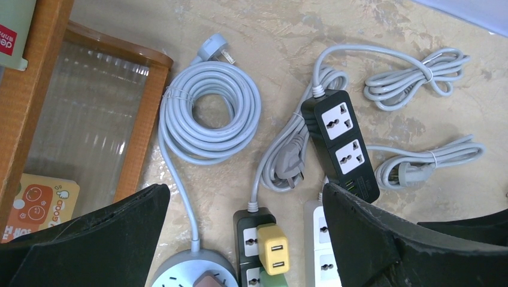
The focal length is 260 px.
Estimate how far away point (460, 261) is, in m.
0.050
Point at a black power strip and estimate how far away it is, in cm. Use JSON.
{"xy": [327, 110], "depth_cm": 28.9}
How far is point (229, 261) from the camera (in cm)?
32.9
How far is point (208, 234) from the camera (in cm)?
32.5
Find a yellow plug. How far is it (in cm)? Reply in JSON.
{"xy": [272, 239], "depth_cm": 26.6}
